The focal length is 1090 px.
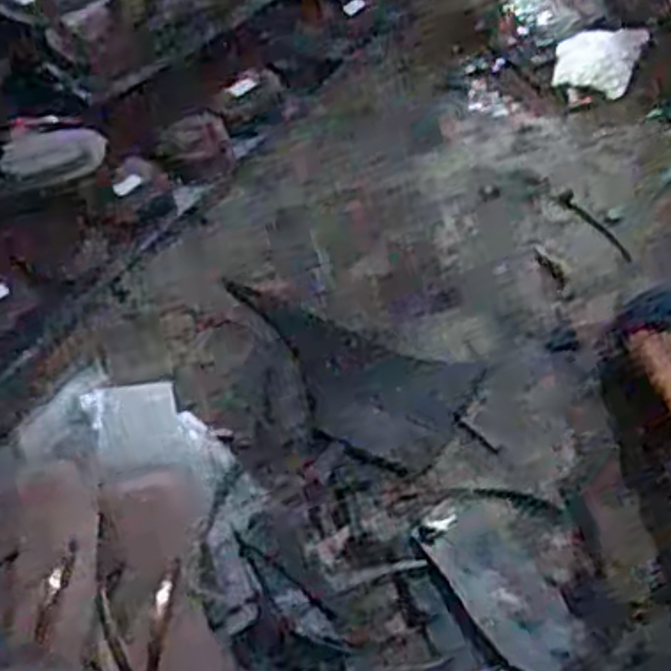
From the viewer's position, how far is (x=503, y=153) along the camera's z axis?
0.983m

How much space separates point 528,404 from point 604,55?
1.384 feet

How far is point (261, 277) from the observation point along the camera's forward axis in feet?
2.984

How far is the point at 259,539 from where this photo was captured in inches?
29.77

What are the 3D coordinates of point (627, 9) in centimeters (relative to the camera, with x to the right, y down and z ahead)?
(29.2, -32.5, 107.8)

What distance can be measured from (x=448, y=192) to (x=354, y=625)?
0.405 meters

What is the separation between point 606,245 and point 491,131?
16.9 cm

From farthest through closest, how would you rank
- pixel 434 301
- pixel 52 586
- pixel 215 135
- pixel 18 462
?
pixel 215 135 > pixel 434 301 > pixel 18 462 > pixel 52 586

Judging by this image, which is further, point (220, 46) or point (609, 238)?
point (220, 46)

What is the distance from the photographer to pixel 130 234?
3.026ft

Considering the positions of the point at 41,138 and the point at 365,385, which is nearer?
the point at 365,385

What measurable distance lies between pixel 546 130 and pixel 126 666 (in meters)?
0.614

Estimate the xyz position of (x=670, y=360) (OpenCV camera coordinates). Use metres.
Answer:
(0.237, 0.017, 0.760)

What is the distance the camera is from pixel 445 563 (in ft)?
2.466

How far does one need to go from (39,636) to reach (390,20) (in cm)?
69.3

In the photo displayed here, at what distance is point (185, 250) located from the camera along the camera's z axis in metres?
0.920

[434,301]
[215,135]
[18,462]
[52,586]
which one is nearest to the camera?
[52,586]

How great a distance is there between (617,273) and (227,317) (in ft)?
1.051

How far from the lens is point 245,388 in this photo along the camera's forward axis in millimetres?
850

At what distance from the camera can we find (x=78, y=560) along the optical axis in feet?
2.279

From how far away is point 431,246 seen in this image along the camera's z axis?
91.9cm

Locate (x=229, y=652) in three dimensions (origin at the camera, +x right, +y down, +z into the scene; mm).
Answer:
(-67, 199, 688)
